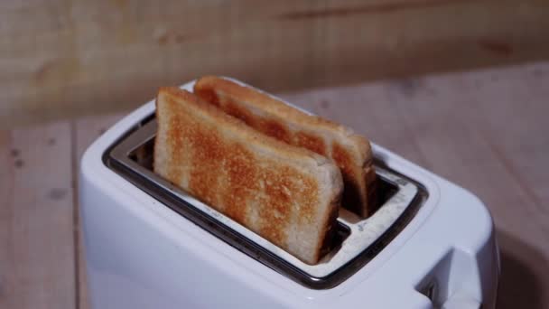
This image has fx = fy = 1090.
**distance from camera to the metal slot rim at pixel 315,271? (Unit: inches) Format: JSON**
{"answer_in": 22.1}

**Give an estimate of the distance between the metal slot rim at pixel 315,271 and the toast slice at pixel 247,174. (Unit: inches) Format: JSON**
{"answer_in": 2.7}

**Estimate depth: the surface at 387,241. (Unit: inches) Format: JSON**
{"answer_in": 22.8}

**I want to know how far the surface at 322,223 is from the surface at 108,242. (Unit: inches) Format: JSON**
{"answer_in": 5.2}

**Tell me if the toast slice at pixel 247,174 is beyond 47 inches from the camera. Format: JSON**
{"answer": false}

